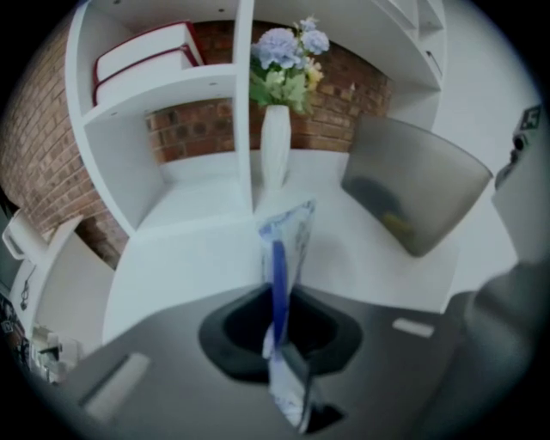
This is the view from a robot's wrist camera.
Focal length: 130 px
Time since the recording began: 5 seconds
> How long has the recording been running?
The recording has been running for 5 seconds.
> How far back from the lens is the spot at pixel x=394, y=259? (in centimeters)
20.4 centimeters
> Depth-wise, the spot at pixel x=259, y=218 or the spot at pixel x=317, y=127: which comes first?
The spot at pixel x=259, y=218
> What depth would a depth sensor at the camera report for the white vase at pixel x=275, y=155? (in centimeters)
28.9 centimeters
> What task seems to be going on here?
The gripper seems to be moving a thin, clear-and-blue item over a white desk, perhaps to put it in the translucent bin.
> How much distance lies between the spot at pixel x=180, y=128 and the white vase at pixel x=275, y=155, point to point? (in centimeters)
35.6 centimeters
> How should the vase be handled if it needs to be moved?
Grip it gently around its body and keep it upright so it doesn't tip over or spill the flowers.
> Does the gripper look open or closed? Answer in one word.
Closed
